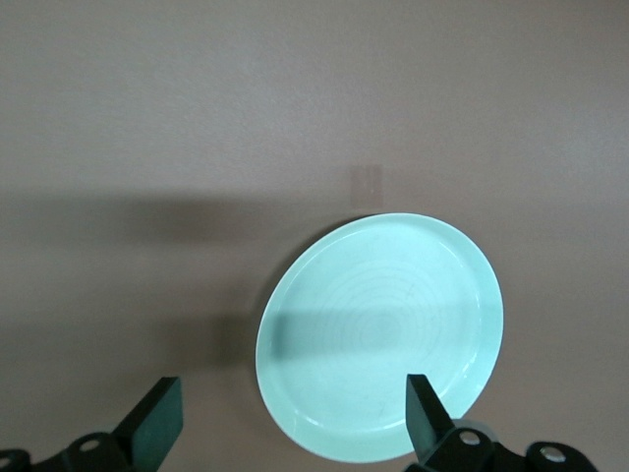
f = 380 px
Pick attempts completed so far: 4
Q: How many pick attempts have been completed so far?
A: 4 pick attempts
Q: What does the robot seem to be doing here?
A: Reaching toward a plate
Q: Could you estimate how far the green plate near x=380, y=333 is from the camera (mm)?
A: 278 millimetres.
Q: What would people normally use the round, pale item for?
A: Serving food
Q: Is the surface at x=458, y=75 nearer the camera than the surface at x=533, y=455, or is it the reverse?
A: The surface at x=533, y=455.
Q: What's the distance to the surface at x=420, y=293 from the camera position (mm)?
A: 279 millimetres.
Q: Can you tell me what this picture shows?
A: A pale mint-green plate sits on a plain greyish-brown surface, with two dark gripper fingers at the bottom of the view.
